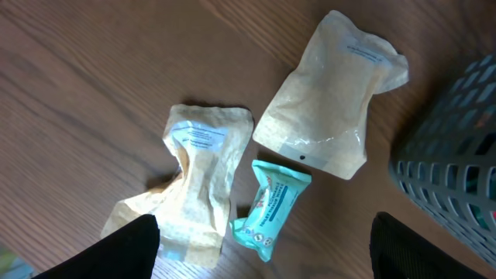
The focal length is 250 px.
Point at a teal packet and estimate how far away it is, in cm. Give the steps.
Location: (283, 182)
Opposite edges: (243, 245), (284, 166)
Apparent size = sqrt((284 - 243)**2 + (245 - 166)**2) = 89 px
Real size ~ 11.9 cm
Depth = focal length * real size / apparent size = 250 * 11.9 / 89 = 33.4 cm
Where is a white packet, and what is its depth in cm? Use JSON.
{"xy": [352, 68], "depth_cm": 32.3}
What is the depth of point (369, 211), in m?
0.371
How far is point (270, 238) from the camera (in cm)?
32.9
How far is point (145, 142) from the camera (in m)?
0.363
